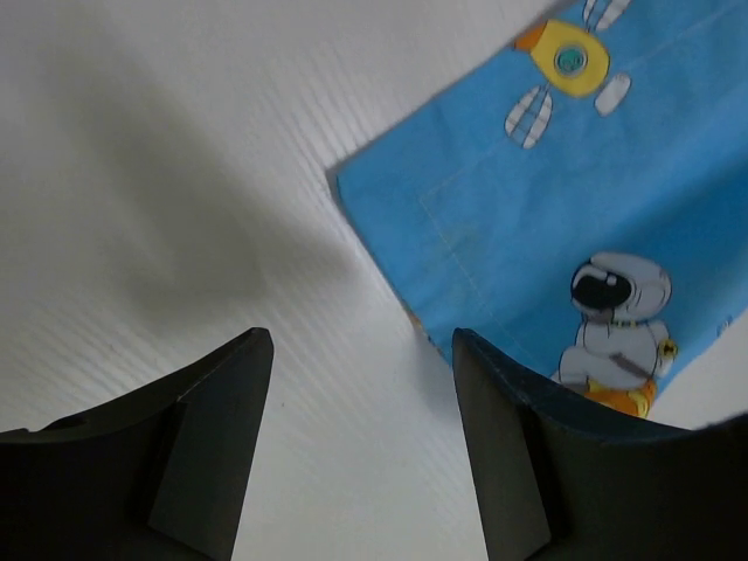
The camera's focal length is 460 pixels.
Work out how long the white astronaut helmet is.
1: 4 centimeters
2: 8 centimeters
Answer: 1
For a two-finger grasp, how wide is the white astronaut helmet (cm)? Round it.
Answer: 3 centimeters
